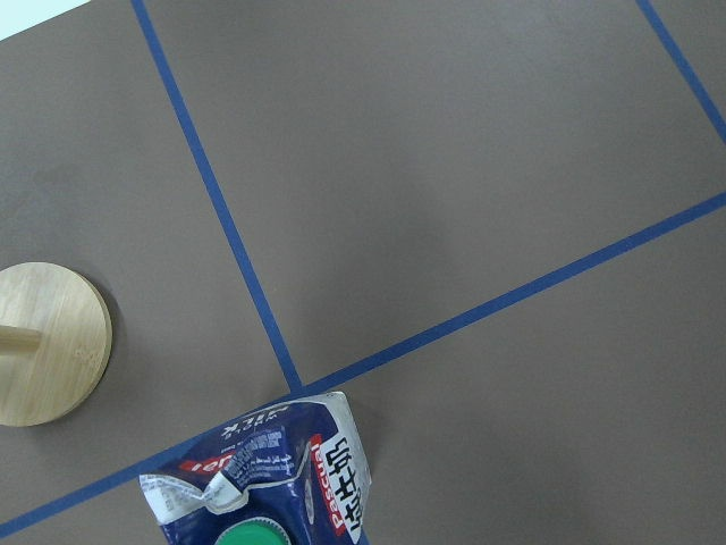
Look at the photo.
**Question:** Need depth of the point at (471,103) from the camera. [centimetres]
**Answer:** 44.4 cm

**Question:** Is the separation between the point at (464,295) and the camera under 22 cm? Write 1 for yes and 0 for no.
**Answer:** 0

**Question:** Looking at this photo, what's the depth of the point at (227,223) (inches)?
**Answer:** 17.1 in

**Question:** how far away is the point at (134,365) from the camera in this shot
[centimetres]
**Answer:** 41.8 cm

